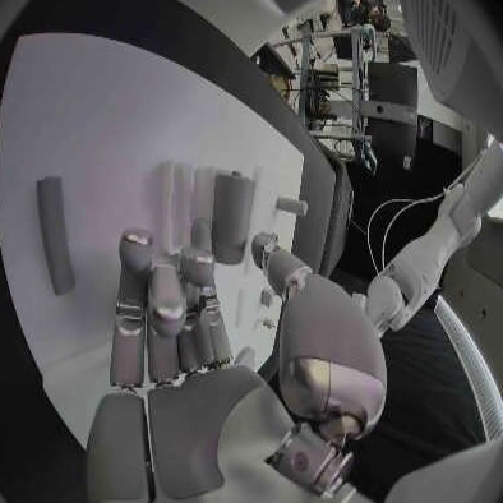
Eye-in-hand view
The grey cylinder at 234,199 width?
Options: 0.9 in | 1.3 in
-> 1.3 in
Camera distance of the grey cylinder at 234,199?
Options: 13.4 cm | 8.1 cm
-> 13.4 cm
